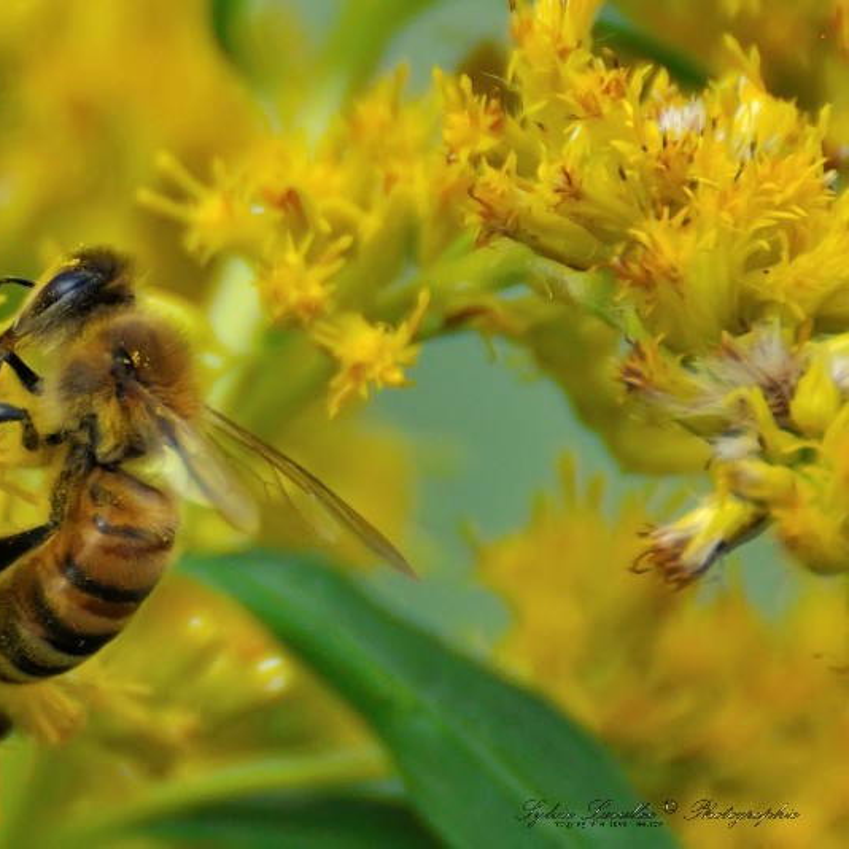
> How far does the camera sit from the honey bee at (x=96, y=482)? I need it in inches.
about 2.8 inches
